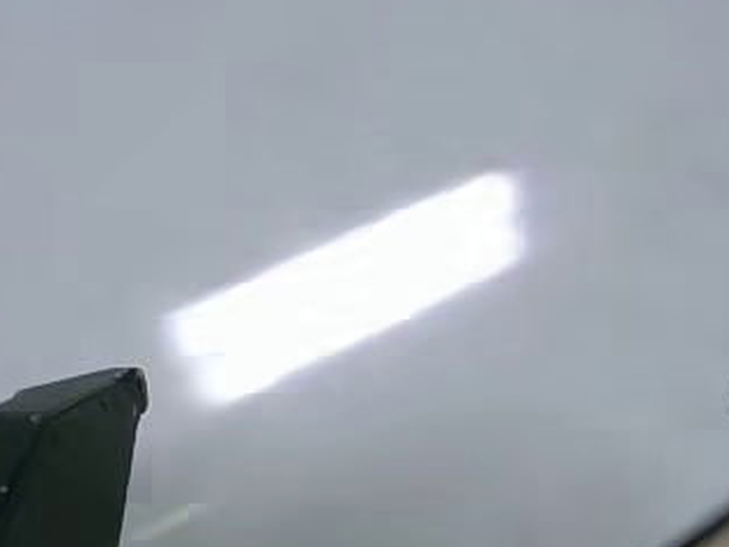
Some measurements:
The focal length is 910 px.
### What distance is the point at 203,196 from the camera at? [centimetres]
17.9 cm

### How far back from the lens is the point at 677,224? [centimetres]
22.3 cm

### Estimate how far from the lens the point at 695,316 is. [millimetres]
215 mm

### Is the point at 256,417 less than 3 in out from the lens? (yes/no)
no

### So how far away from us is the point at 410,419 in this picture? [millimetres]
179 mm

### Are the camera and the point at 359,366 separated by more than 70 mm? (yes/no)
yes

